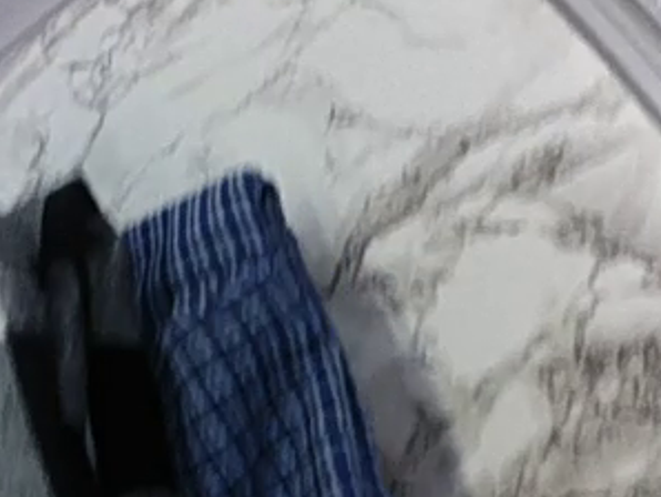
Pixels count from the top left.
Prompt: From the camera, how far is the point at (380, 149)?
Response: 27.4 centimeters.

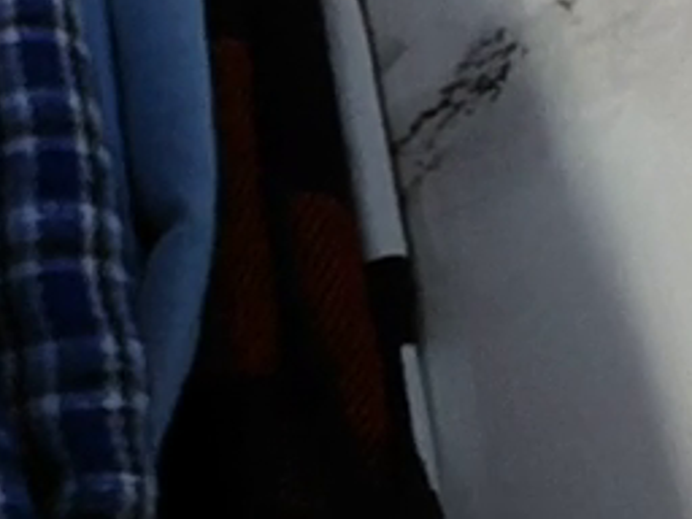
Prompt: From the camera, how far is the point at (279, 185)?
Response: 9.9 centimeters.

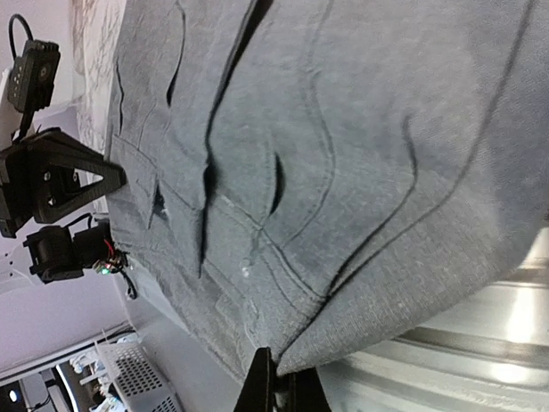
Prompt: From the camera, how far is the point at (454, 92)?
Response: 5.4 centimeters.

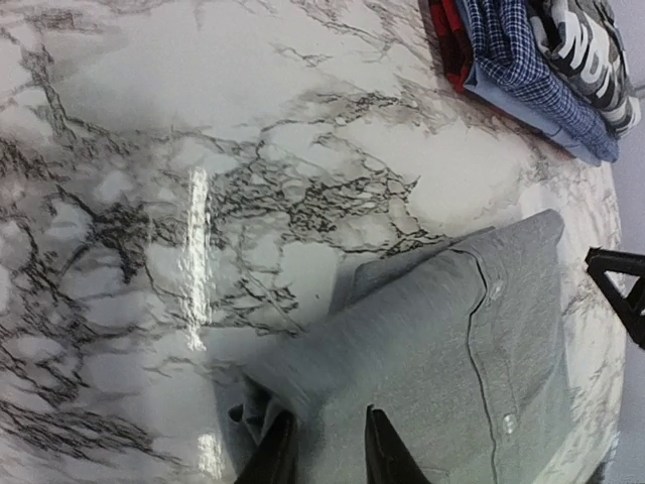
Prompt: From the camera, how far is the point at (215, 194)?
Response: 13.9 centimeters.

